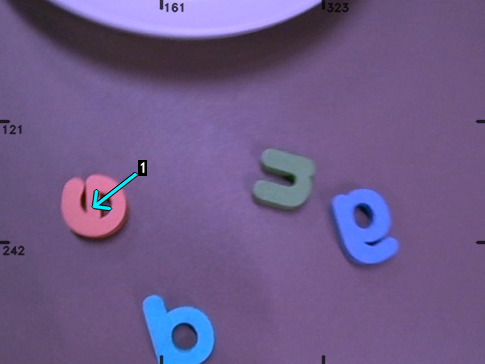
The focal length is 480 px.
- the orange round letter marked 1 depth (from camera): 19 centimeters
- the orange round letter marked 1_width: 3 centimeters
